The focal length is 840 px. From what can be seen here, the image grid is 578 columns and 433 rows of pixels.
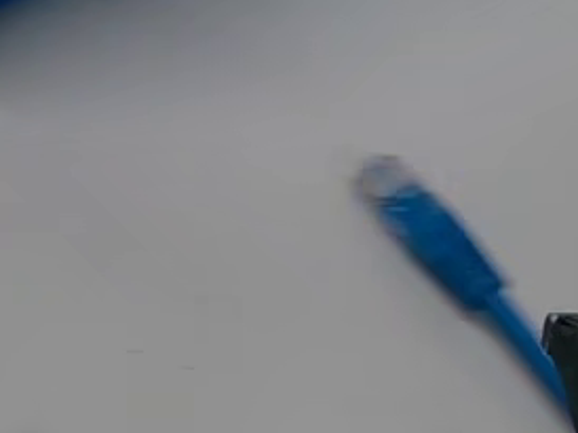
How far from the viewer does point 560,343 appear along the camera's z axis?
0.103 metres

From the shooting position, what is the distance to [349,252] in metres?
0.178

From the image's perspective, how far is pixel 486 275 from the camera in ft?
0.551

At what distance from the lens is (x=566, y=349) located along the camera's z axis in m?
0.102

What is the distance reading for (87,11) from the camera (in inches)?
8.94

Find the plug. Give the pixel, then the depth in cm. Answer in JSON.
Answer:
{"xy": [448, 246], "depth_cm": 17.0}

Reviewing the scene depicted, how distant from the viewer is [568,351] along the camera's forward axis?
0.101 m

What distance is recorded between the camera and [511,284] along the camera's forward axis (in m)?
0.178
